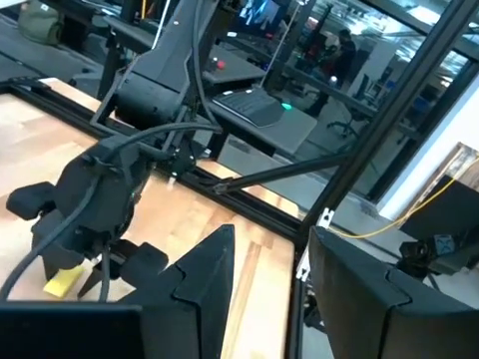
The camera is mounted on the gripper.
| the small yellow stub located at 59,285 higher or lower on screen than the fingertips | lower |
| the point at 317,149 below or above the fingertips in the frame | above |
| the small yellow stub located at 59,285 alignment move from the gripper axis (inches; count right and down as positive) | (-9, 8) |
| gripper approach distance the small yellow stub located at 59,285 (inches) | 9 |
